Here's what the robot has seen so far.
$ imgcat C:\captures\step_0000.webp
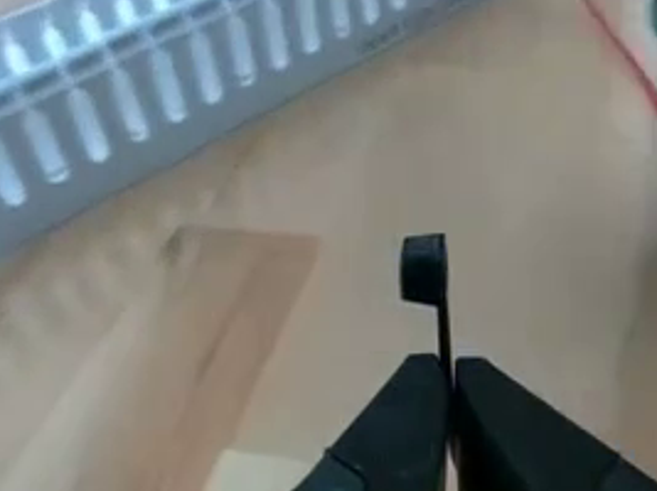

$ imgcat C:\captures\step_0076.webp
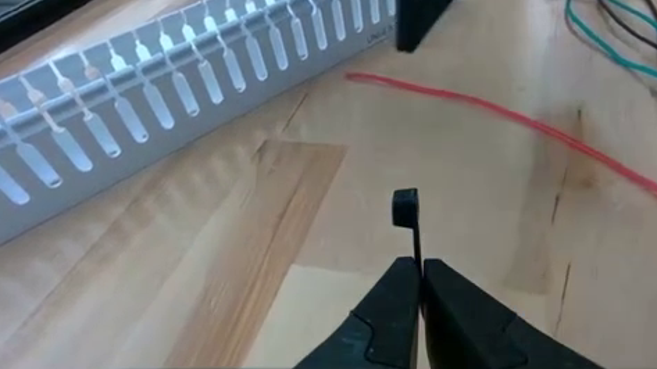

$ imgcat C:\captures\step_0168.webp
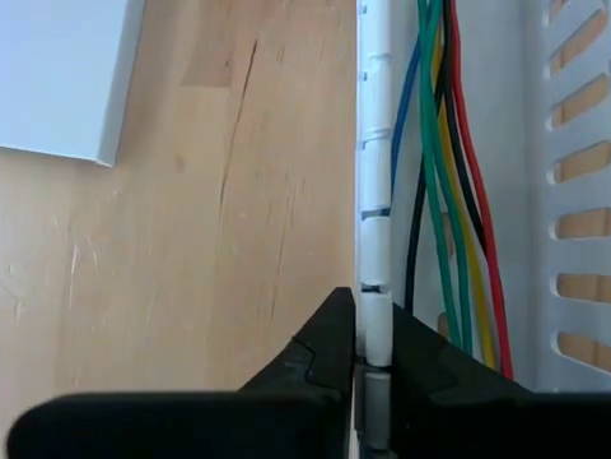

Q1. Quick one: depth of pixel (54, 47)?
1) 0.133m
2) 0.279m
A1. 1)

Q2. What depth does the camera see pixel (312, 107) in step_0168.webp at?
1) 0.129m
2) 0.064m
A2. 1)

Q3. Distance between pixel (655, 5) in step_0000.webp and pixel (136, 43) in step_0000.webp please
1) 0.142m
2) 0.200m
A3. 2)

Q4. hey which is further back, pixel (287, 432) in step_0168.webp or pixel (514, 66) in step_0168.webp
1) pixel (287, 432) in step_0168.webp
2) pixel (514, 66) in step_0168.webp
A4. 2)

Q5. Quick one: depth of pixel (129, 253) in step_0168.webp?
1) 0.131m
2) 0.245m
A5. 1)

